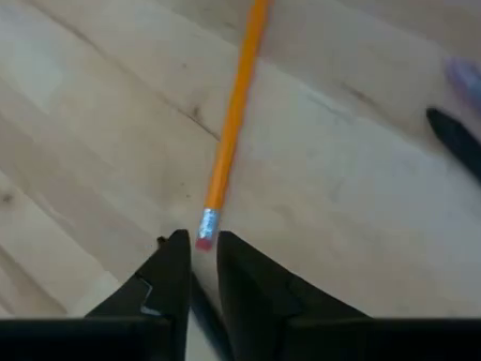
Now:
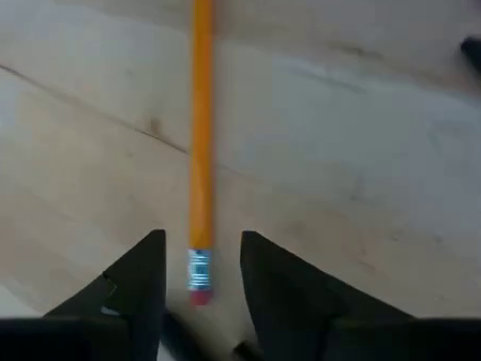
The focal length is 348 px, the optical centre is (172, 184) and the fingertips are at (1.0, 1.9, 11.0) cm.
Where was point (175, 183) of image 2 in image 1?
[202, 158]
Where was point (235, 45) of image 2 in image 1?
[270, 65]
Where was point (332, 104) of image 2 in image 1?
[331, 128]
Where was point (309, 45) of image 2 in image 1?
[325, 80]
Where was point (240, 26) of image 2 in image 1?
[278, 52]
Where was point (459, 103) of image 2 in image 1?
[415, 149]
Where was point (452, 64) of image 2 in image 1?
[418, 121]
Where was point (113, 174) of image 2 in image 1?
[154, 141]
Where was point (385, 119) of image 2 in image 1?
[365, 147]
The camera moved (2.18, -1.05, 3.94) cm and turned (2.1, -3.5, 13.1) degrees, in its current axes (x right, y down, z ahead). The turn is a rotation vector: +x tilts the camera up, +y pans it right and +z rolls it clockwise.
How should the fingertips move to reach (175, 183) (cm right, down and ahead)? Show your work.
In image 1: (202, 158)
Lens distortion: small
Without the rotation = (202, 158) rotated by (-2.1, 3.5, -13.1) degrees = (218, 162)
Disparity in x = 218 − 175 = 43 px
Pixels from centre = 218 − 172 = 46 px
Depth = (focal length × move right − pixels from centre × move ahead) / disparity = (348 × 2.18 − 46 × 3.94) / 43 = (758.64 − 181.24) / 43 = 577.4 / 43 = 13.4 cm
Right of the camera = (x − centre x) × depth / focal length = (175 − 172) × 13.4 / 348 = 0.1 cm
Down from the camera = (y − centre y) × depth / focal length = (183 − 184) × 13.4 / 348 = 0.0 cm
From the fingertips = (right, down, depth) − fingertips = (0.1, 0.0, 13.4) − (1.0, 1.9, 11.0) = (-0.9, -1.9, 2.4) cm
Would closing now pinch that exact spot? no
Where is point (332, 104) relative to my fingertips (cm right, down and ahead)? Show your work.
In image 1: (331, 128)
Lens distortion: small
Without the rotation = (331, 128) rotated by (-2.1, 3.5, -13.1) degrees = (340, 102)
Disparity in x = 340 − 332 = 8 px, too small to triangulate
Estimated depth ≈ 11.5 cm
Right of the camera = (x − centre x) × depth / focal length = (332 − 172) × 11.5 / 348 = 5.3 cm
Down from the camera = (y − centre y) × depth / focal length = (104 − 184) × 11.5 / 348 = -2.6 cm
From the fingertips = (right, down, depth) − fingertips = (5.3, -2.6, 11.5) − (1.0, 1.9, 11.0) = (4.3, -4.5, 0.5) cm
Would closing now pinch that exact spot? no
